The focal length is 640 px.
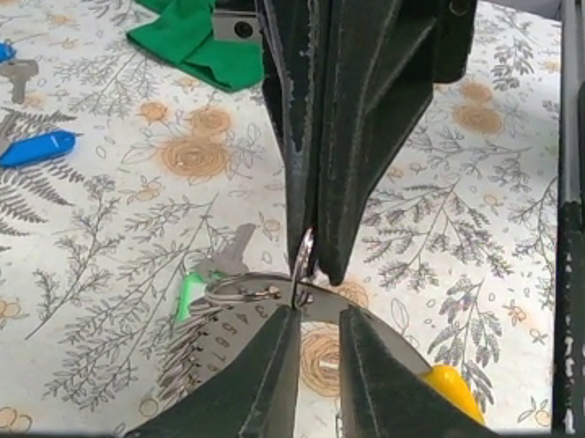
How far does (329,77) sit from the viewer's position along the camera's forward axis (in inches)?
5.32

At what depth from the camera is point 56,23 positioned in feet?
1.686

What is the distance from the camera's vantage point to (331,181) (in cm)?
13.6

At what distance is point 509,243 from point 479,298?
55 mm

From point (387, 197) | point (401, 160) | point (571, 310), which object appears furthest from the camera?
point (401, 160)

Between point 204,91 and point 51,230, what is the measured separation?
166mm

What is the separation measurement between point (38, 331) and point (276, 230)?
136 millimetres

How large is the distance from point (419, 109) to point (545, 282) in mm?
222

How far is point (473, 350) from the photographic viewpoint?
319 millimetres

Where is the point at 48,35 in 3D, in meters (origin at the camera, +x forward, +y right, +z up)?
(0.500, -0.187, 0.141)

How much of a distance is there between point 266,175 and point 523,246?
16.6 centimetres

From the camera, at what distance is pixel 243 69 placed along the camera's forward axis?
19.00 inches

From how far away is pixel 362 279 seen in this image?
0.347 m

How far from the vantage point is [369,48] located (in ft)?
0.437

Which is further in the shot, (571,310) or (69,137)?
(69,137)

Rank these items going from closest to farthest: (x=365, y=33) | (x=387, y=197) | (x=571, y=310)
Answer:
(x=365, y=33)
(x=571, y=310)
(x=387, y=197)

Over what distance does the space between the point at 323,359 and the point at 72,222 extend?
0.521 ft

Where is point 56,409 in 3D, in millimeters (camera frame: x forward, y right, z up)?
(273, -100, -81)

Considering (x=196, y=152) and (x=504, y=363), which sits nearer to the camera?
(x=504, y=363)

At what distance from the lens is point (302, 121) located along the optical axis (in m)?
0.137

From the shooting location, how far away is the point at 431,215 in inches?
15.47

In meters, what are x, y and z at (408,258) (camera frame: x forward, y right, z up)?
(0.364, 0.067, -0.023)

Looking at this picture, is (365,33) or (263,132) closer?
(365,33)
